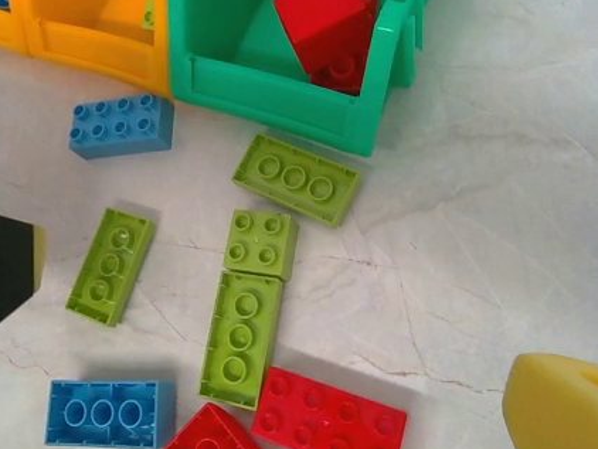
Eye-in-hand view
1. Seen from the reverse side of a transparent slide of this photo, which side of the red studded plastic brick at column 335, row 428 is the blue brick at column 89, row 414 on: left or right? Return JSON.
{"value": "right"}
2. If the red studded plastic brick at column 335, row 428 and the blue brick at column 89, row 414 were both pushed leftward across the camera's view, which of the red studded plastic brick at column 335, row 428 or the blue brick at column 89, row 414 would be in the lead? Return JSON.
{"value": "the blue brick"}
